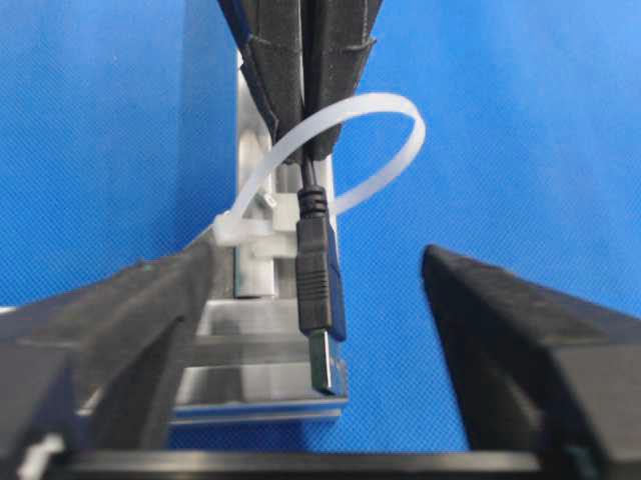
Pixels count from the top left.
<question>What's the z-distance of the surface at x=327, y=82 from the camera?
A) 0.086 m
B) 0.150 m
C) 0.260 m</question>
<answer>B</answer>
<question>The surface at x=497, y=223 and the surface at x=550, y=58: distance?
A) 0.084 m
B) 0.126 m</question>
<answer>A</answer>
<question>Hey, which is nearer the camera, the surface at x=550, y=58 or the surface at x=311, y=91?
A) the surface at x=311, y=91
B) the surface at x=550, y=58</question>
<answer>A</answer>
